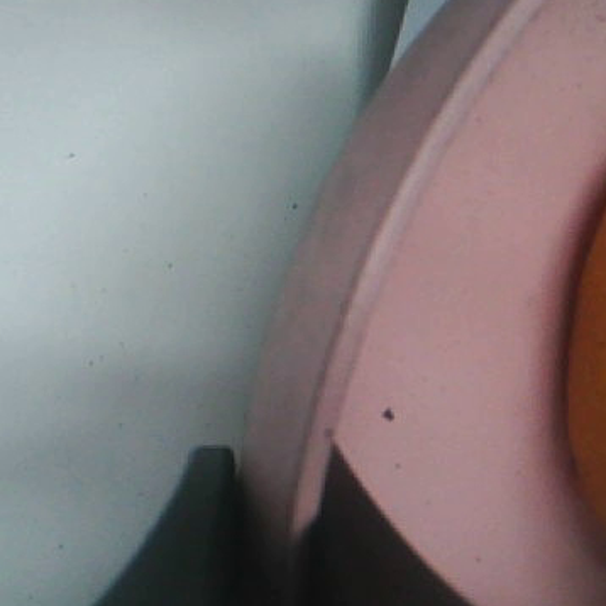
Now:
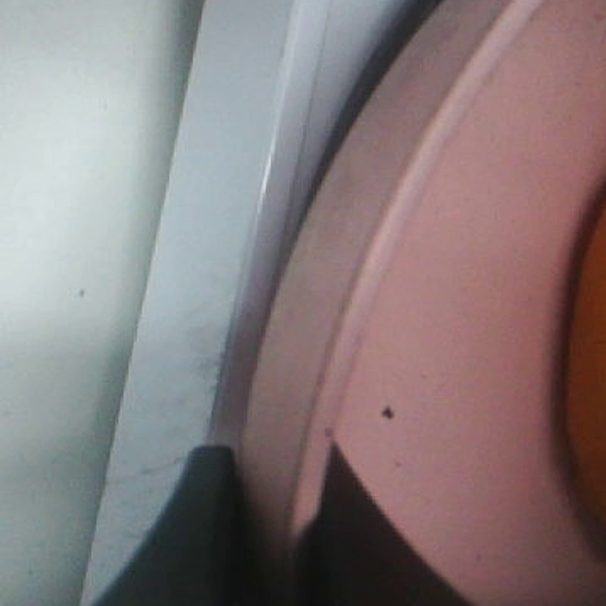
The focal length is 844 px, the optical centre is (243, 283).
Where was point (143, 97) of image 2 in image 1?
[353, 67]
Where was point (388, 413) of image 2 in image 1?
moved
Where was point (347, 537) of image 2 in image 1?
on the gripper
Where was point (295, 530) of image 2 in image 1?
on the gripper
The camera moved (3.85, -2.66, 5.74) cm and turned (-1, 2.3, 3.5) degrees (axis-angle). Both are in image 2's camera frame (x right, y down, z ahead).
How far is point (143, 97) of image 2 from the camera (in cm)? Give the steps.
In image 1: (353, 67)
Lens distortion: small
Without the rotation = (353, 67) rotated by (1, -2.3, -3.5) degrees = (305, 47)
Shift in x = 305 - 143 = 162 px
Pixels from centre = 305 - 243 = 62 px
Depth = (focal length × move right - pixels from centre × move ahead) / shift = (844 × 3.85 - 62 × 5.74) / 162 = (3249.4 - 355.88) / 162 = 2893.52 / 162 = 17.9 cm
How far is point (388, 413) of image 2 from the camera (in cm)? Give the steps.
In image 1: it moved, so can't triangulate
Depth by eye ≈ 12.7 cm
